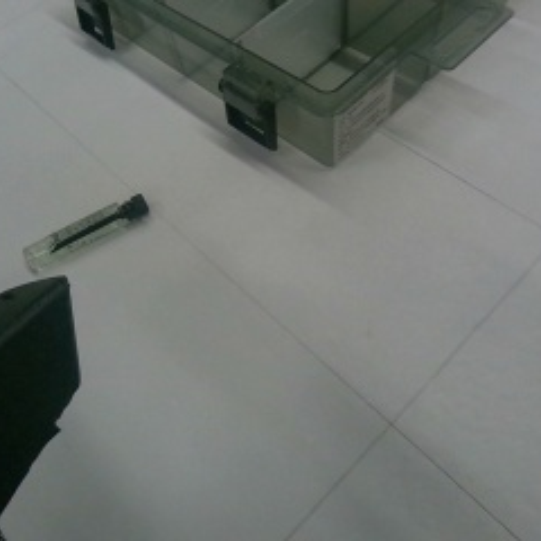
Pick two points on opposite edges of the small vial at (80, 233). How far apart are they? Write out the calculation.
Real size ≈ 5.2 cm
Edges: (28, 260), (145, 202)
Size in the image = √((145 - 28)² + (260 - 202)²) = 131 px
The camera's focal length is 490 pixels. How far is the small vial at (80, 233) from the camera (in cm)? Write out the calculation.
Distance from the camera = focal length · real size / size in the image = 490 · 5.2 / 131 = 19.5 cm
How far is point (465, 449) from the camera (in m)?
0.15
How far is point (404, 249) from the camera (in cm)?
18.3
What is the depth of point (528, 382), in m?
0.15
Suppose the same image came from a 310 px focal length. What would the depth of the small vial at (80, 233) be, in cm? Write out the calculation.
Distance from the camera = focal length · real size / size in the image = 310 · 5.2 / 131 = 12.3 cm
